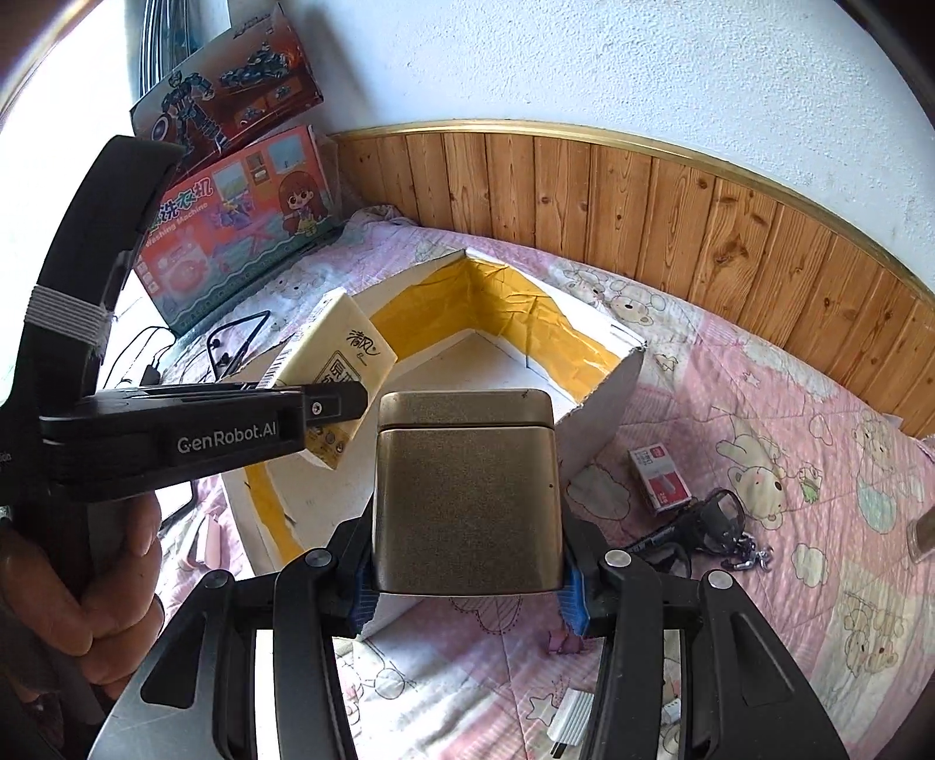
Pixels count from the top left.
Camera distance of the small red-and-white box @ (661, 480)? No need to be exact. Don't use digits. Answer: twenty-eight centimetres
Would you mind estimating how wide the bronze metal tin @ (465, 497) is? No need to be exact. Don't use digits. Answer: four centimetres
